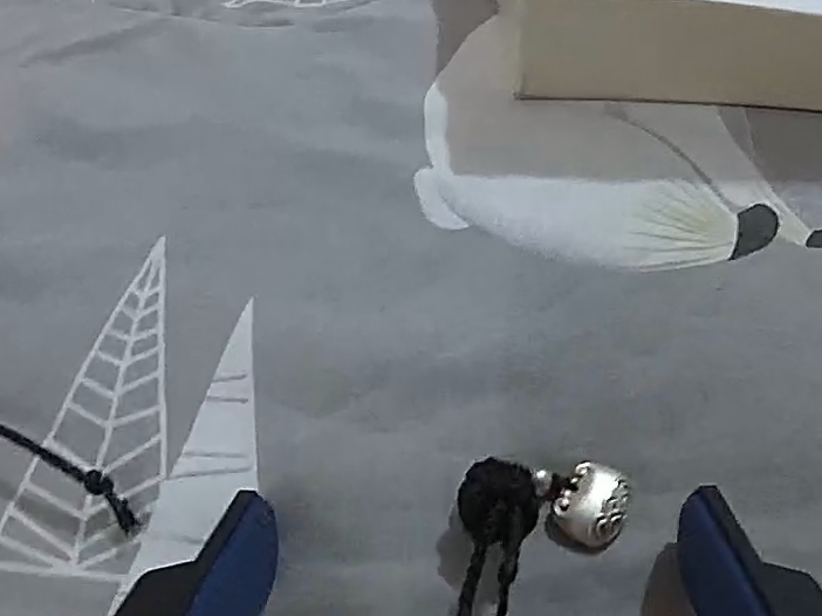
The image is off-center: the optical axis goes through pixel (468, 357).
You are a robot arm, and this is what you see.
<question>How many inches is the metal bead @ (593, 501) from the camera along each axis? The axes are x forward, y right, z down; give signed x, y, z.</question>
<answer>[4.9, 0.8, 1.3]</answer>
